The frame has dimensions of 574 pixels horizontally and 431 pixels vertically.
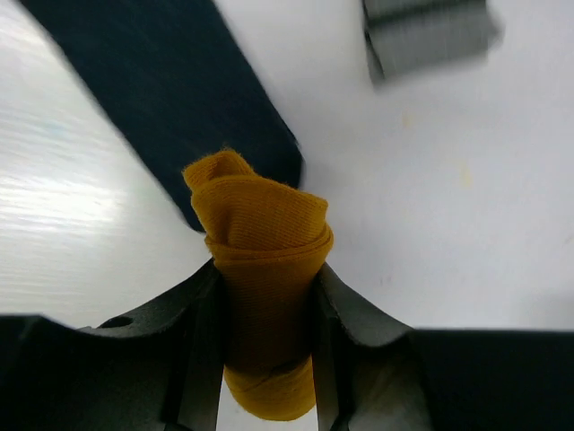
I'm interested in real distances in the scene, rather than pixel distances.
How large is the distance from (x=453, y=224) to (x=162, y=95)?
22.0cm

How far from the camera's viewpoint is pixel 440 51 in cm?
20.4

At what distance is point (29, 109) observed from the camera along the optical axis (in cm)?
17.4

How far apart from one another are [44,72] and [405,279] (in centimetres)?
26.4

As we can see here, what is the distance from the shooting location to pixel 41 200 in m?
0.189

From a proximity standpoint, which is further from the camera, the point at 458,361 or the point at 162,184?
the point at 162,184

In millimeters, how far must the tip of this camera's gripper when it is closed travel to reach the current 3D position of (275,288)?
36

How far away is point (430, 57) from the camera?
0.672 ft

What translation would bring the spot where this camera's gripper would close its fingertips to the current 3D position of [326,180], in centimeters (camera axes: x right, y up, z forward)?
(3.2, 4.1, 7.8)

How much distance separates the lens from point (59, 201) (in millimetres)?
192

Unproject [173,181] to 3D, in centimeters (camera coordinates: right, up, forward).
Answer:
(-6.3, 2.0, 19.6)

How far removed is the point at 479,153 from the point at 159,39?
0.220m

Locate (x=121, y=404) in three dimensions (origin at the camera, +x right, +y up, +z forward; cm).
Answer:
(-2.6, -3.0, 5.5)

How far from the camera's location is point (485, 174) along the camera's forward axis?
0.258m

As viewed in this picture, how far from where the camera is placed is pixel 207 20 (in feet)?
0.569

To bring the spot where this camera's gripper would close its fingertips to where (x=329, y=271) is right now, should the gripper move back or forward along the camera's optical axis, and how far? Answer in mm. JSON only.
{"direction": "back", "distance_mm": 32}

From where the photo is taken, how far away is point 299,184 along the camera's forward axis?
22.0 cm

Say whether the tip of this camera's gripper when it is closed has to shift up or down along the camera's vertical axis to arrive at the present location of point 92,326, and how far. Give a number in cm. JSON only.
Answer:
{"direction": "down", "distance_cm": 5.1}

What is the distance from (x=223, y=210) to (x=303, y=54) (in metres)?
0.128

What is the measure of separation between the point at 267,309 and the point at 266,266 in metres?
0.015

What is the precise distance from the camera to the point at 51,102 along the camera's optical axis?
175mm

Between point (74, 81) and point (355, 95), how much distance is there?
15.3cm

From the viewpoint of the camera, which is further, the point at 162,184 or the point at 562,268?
the point at 562,268

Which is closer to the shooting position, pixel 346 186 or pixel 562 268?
pixel 346 186

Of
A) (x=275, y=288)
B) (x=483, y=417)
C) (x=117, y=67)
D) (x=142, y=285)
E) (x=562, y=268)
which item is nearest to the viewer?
(x=483, y=417)

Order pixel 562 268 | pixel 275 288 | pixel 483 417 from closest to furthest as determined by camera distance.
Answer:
pixel 483 417
pixel 275 288
pixel 562 268

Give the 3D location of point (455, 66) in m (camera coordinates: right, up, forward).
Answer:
(0.109, 0.097, 0.223)
